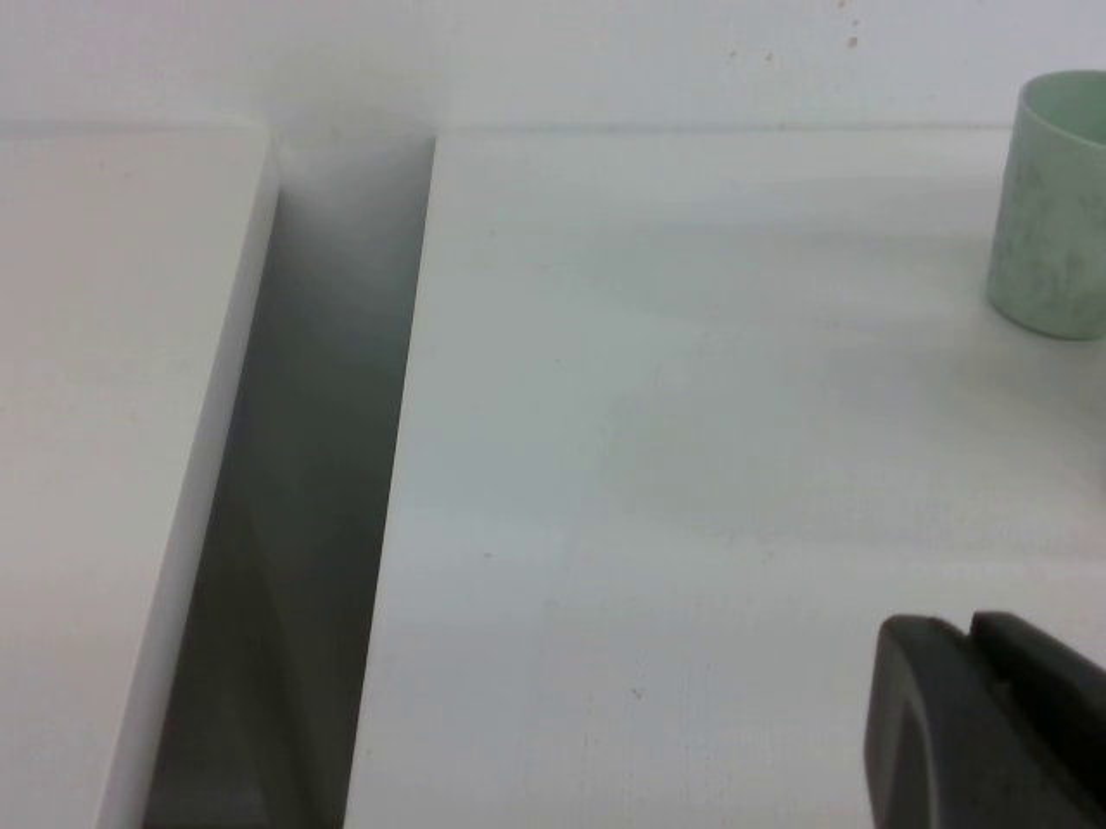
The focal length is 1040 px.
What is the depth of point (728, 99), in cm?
58.2
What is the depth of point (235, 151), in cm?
57.2
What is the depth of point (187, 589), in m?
0.358
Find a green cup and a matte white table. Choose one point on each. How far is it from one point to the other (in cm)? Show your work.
Green cup: at (1055, 206), depth ≈ 39.6 cm
Matte white table: at (692, 520), depth ≈ 35.2 cm
Offset across the image ≈ 18.3 cm
Depth offset = 39.6 − 35.2 = 4.4 cm
Distance = √(offset across the image² + depth offset²) = √(18.3² + 4.4²) = 18.8 cm
